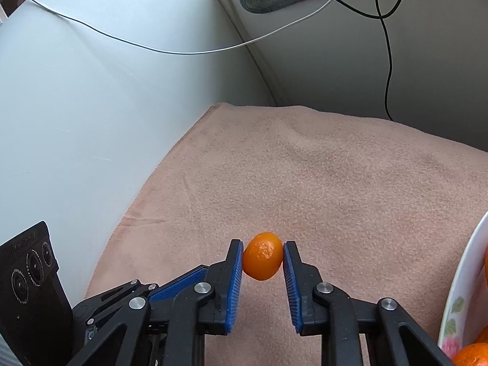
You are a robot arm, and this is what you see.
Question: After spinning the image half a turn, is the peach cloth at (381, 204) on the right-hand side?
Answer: no

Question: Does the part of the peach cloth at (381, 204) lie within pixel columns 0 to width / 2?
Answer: no

